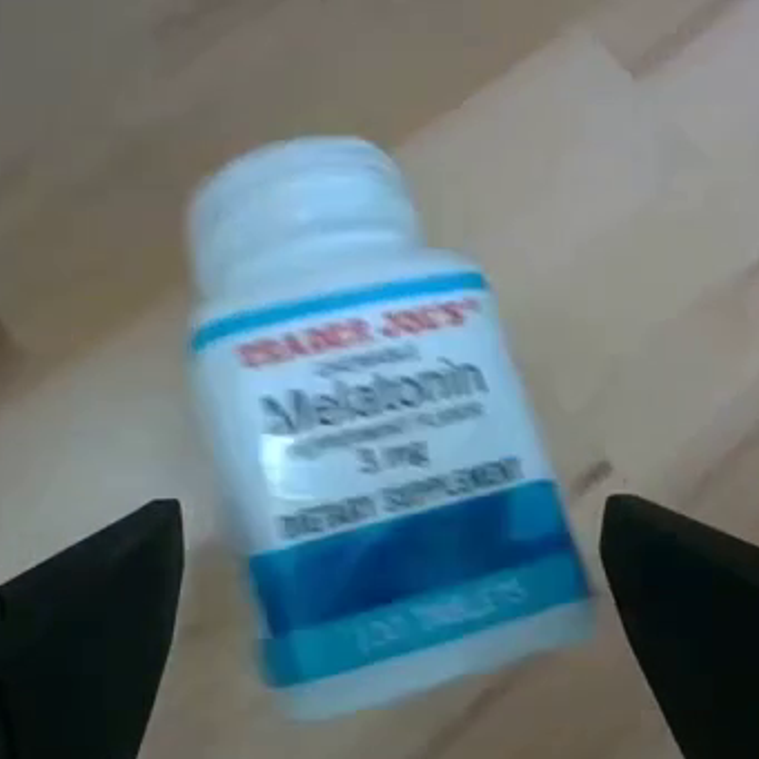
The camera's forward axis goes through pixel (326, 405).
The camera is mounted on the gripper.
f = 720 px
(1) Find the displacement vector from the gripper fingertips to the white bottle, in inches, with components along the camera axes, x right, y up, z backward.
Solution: (-0.1, 0.4, 0.3)
